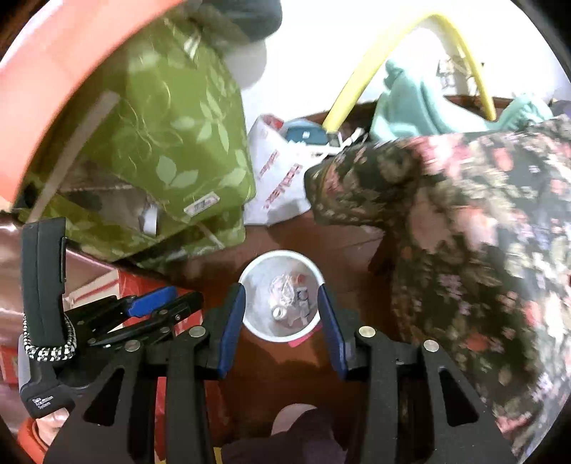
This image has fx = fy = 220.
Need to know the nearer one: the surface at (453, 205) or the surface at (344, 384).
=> The surface at (453, 205).
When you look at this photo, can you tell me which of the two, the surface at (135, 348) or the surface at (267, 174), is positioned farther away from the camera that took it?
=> The surface at (267, 174).
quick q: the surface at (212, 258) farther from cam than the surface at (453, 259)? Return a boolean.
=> True
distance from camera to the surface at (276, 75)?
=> 56.5 centimetres.
